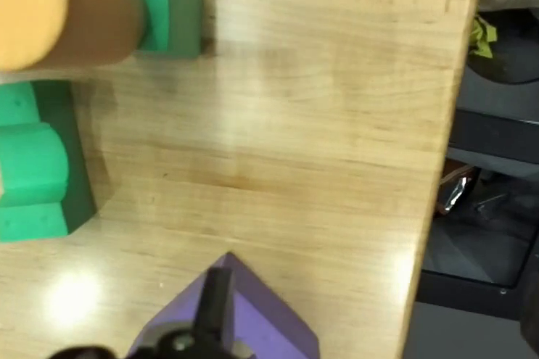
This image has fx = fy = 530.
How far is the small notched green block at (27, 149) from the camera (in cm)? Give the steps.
Physical size ≈ 7.5 cm
Edge pixels: (13, 83), (46, 238)
Size in pixels = √((46 − 13)² + (238 − 83)²) = 158 px
Depth = focal length × physical size ÷ size in pixels = 530 × 7.5 ÷ 158 = 25.2 cm
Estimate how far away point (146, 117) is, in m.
0.285
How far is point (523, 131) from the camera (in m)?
0.736
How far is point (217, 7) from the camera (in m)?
0.268
